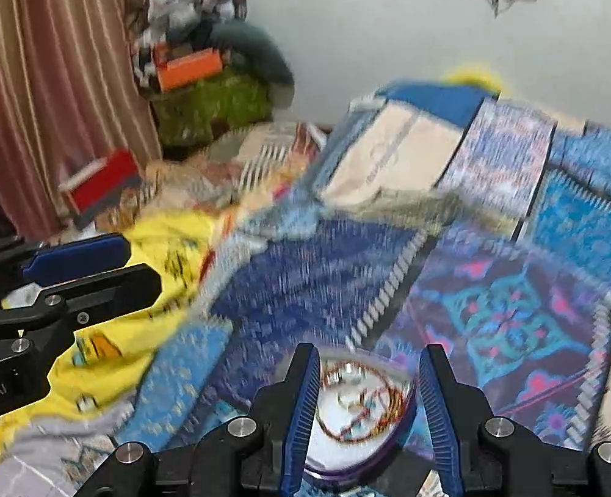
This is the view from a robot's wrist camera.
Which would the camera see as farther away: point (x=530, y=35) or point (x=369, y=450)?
That would be point (x=530, y=35).
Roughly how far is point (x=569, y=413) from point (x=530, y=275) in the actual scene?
About 14.4 centimeters.
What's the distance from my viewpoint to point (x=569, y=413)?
I'd estimate 22.0 centimeters.
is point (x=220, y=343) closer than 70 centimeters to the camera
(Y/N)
Y
